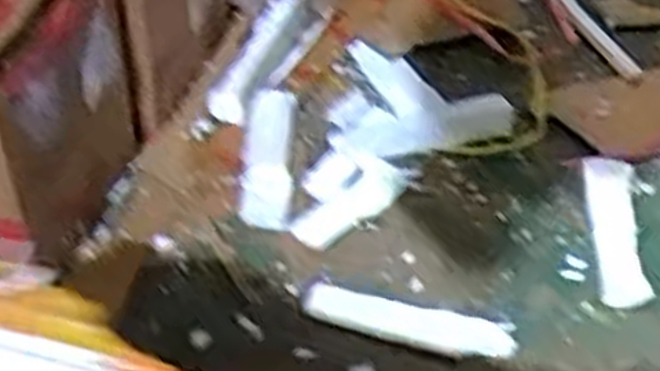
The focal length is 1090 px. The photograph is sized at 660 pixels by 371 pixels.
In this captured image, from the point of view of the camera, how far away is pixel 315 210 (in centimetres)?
81.4

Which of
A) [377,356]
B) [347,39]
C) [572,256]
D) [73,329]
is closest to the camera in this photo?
[73,329]

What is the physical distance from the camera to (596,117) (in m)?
0.91

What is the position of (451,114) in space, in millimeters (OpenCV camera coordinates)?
(99, -58, 892)

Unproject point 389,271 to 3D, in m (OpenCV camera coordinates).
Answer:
(0.043, 0.062, 0.792)

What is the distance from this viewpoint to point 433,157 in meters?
0.86

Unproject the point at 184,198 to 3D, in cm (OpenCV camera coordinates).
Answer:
(-11.0, 1.0, 81.5)

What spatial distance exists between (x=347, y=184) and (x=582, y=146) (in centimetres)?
20.0

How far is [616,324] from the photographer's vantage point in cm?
77.0

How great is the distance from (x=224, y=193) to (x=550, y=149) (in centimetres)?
26.6

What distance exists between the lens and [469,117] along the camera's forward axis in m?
0.89

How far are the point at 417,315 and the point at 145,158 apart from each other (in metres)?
0.24

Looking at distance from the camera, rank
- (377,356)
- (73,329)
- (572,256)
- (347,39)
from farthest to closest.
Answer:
(347,39) > (572,256) > (377,356) > (73,329)

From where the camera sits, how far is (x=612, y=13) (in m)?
1.01

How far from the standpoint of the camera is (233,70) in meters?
0.89

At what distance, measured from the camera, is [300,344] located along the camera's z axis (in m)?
0.74

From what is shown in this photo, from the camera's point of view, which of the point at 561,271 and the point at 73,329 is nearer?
the point at 73,329

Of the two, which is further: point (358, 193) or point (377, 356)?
point (358, 193)

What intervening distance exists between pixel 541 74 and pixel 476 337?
29.0 cm

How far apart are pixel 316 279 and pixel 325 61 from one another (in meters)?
0.23

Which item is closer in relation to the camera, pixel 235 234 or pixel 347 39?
pixel 235 234

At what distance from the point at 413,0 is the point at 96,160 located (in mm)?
340

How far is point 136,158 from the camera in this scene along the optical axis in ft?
2.71
